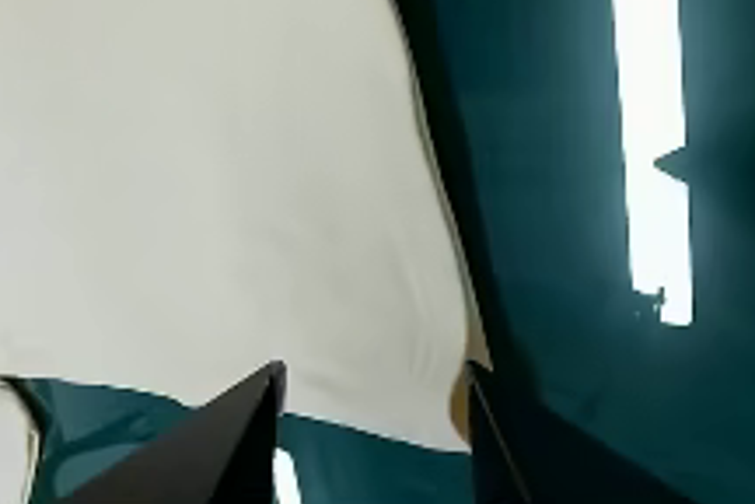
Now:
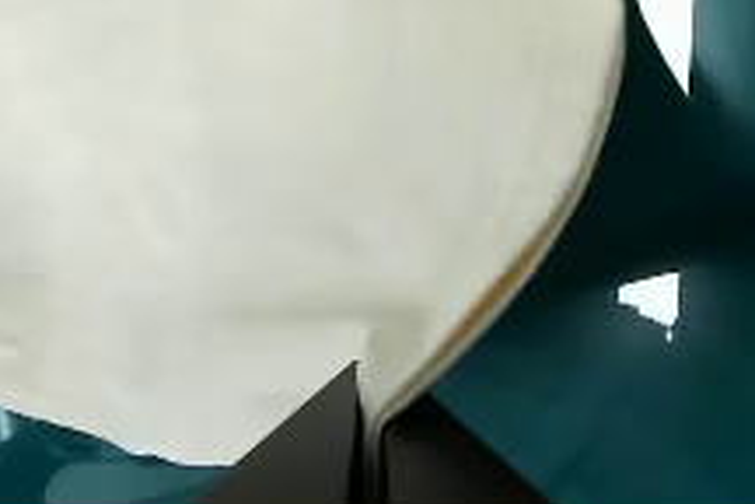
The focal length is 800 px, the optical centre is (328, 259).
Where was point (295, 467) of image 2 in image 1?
on the gripper
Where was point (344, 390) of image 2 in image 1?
on the gripper
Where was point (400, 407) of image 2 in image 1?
on the gripper
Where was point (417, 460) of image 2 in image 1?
on the gripper
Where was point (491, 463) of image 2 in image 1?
on the gripper
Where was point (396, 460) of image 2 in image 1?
on the gripper
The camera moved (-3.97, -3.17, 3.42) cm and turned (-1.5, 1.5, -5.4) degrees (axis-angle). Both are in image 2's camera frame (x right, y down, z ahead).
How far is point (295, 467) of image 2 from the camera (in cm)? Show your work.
In image 1: it moves with the camera, so can't triangulate
Depth ≈ 11.6 cm
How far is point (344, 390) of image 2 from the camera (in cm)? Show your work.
In image 1: it moves with the camera, so can't triangulate
Depth ≈ 15.0 cm
